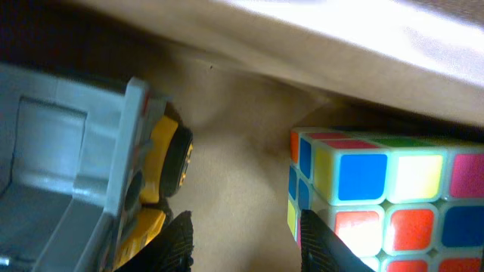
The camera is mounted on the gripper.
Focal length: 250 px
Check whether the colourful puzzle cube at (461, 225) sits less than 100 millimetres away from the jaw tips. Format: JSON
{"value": true}

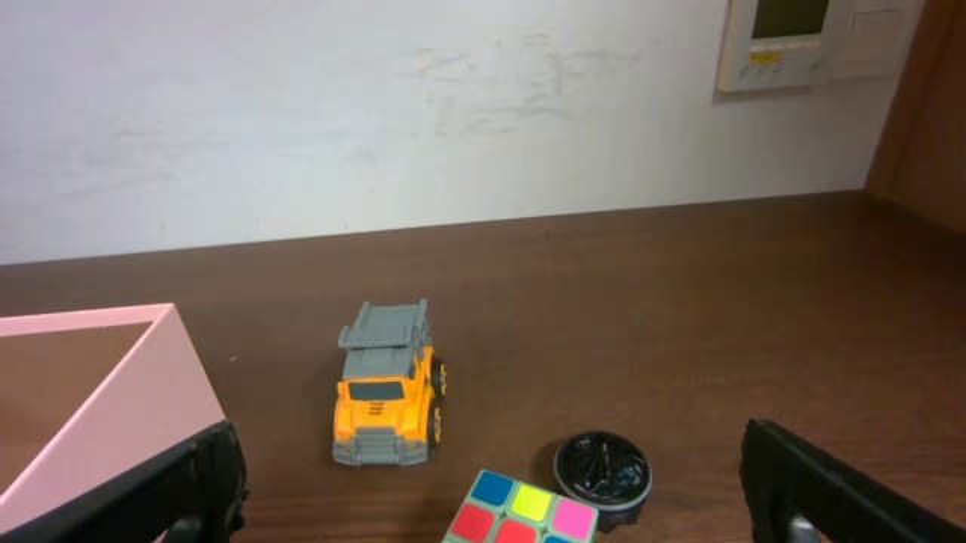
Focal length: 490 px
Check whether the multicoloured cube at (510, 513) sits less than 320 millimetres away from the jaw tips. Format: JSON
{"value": true}

